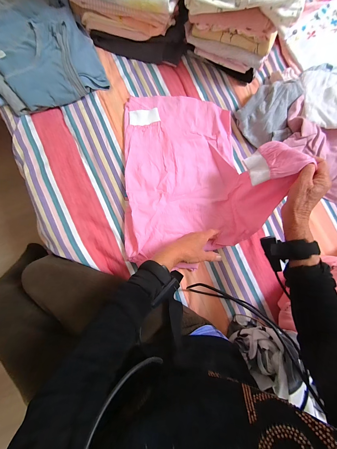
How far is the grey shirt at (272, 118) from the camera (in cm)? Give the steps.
Edge pixels: (298, 80), (255, 148)
Physical span ≈ 21.3 cm
Apparent span = √((298 − 255)² + (148 − 80)²) = 80 px
Focal length ≈ 190 px
Distance from the camera = focal length × physical span ÷ apparent span = 190 × 21.3 ÷ 80 = 50.6 cm
